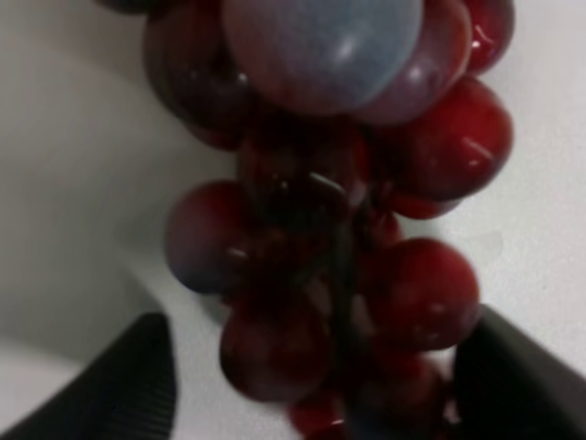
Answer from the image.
Distance of point (x=74, y=274) from the lens? In cm, please. A rough figure will do. -> approx. 11 cm
How far is point (x=86, y=285) from me, looking through this camera? In cm, please. A rough figure will do. -> approx. 11 cm
Say whether point (x=84, y=403) is located less than 10 cm from the camera that shot this. Reply YES or NO. -> YES
